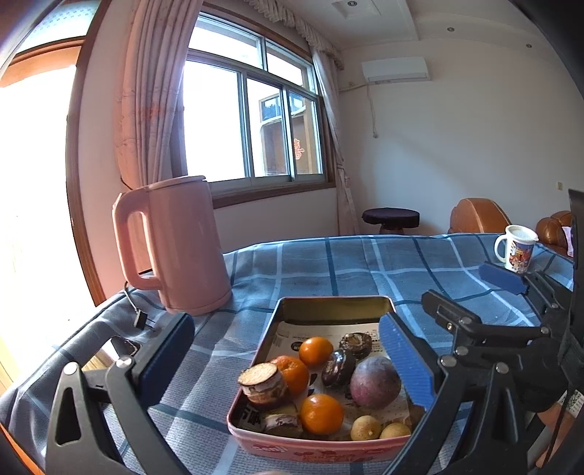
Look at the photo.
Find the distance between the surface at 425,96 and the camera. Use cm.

Somewhere near 167.7 cm.

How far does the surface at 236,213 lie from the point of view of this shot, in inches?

Depth: 53.5 in.

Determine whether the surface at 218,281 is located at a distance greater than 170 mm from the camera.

Yes.

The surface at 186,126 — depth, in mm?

It's 1064 mm away.

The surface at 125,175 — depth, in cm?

That's 75.1 cm.

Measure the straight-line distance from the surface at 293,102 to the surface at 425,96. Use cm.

Around 152.2 cm.

